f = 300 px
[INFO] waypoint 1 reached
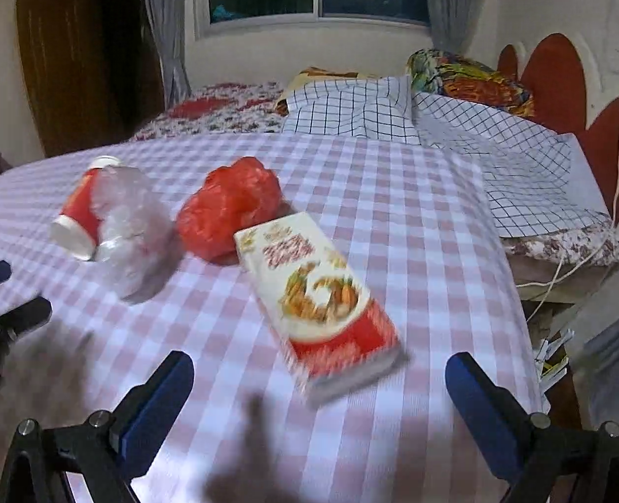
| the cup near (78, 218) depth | 19 centimeters |
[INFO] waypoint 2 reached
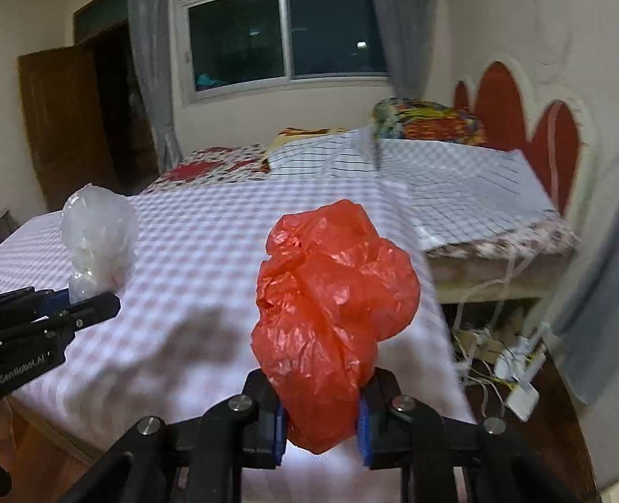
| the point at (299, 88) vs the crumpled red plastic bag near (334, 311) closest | the crumpled red plastic bag near (334, 311) |
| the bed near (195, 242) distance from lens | 40 centimeters |
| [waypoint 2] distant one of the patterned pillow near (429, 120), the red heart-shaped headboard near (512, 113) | the patterned pillow |
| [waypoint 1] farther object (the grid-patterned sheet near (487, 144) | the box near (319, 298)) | the grid-patterned sheet |
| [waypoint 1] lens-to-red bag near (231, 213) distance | 19 centimeters |
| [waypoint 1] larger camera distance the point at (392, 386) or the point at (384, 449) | the point at (392, 386) |
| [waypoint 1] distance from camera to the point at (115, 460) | 5 centimeters |
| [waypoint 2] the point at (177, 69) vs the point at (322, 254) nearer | the point at (322, 254) |
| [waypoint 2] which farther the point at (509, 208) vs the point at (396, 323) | the point at (509, 208) |
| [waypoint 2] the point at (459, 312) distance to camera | 93 centimeters |
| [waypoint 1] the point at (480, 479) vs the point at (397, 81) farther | the point at (397, 81) |
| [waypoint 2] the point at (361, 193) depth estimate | 50 centimeters |
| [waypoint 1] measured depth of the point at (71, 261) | 22 centimeters |
